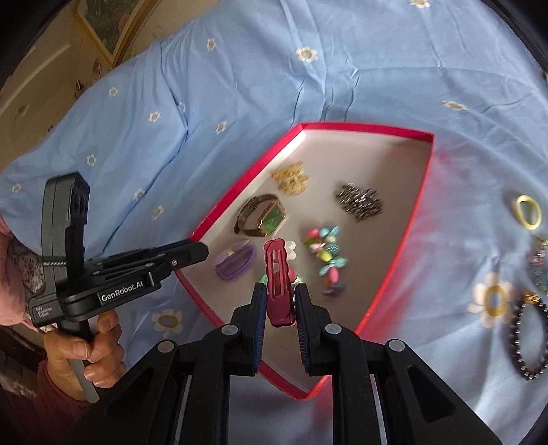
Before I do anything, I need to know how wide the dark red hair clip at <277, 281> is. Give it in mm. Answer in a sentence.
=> The real width of the dark red hair clip at <277, 281> is roughly 16 millimetres.
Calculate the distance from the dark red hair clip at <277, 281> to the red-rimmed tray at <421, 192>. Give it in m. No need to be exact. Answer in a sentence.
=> The distance from the dark red hair clip at <277, 281> to the red-rimmed tray at <421, 192> is 0.13 metres.
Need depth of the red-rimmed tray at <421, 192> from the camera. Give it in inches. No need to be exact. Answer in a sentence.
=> In this image, the depth of the red-rimmed tray at <421, 192> is roughly 6 inches.
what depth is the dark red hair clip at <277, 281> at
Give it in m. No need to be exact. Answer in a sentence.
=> Relative to the camera, the dark red hair clip at <277, 281> sits at a depth of 0.12 metres.
